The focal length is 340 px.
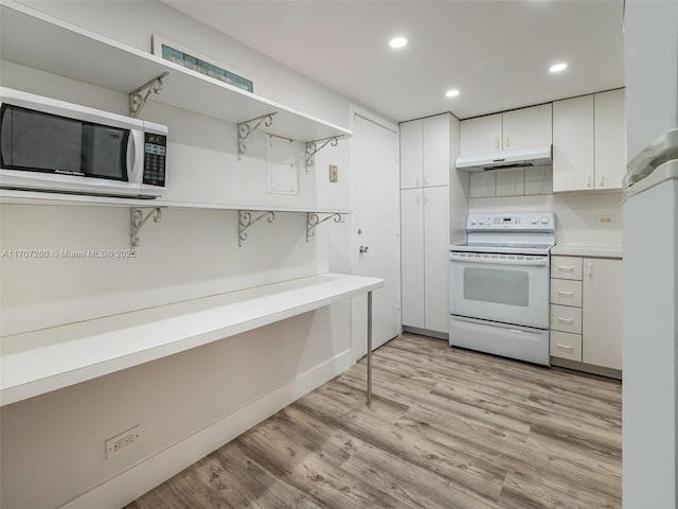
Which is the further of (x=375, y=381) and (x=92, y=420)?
(x=375, y=381)

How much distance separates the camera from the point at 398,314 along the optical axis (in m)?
3.71

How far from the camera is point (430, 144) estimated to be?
3449 mm

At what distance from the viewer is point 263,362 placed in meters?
2.15

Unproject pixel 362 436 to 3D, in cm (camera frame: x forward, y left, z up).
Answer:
(197, -14, -106)

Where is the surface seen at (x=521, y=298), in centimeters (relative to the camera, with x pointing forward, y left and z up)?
(296, -161, -39)

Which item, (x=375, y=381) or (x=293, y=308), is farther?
(x=375, y=381)

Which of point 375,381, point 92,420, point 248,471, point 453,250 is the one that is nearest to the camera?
point 92,420

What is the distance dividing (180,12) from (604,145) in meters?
3.27

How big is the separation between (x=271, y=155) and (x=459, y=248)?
203cm

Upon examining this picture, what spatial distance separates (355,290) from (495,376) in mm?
1563

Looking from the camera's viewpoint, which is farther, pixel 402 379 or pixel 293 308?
pixel 402 379

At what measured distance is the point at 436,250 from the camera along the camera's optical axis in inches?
137

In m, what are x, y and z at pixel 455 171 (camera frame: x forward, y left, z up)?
(3.47, -1.19, 0.86)

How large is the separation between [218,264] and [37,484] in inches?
43.6

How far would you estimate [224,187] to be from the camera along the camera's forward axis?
1899 mm

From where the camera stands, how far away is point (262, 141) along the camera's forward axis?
2119mm

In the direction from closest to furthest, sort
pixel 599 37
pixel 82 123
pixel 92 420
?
1. pixel 82 123
2. pixel 92 420
3. pixel 599 37

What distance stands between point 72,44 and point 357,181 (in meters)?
2.18

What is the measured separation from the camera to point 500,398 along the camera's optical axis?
7.84ft

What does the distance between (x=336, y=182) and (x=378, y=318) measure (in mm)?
1421

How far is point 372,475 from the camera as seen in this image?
166 cm

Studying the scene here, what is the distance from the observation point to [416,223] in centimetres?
360
